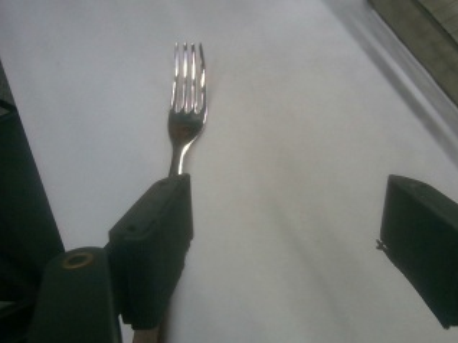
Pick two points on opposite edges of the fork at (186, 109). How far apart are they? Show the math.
Physical span ≈ 2.4 cm
Edges: (170, 109), (206, 109)
Apparent span = 206 − 170 = 36 px
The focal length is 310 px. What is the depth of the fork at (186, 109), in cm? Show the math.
Distance from the camera = focal length × physical span / apparent span = 310 × 2.4 / 36 = 20.7 cm
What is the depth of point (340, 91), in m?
0.202
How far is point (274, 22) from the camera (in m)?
0.219
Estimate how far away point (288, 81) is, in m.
0.205
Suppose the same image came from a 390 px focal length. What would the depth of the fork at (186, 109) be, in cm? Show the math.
Distance from the camera = focal length × physical span / apparent span = 390 × 2.4 / 36 = 26.0 cm
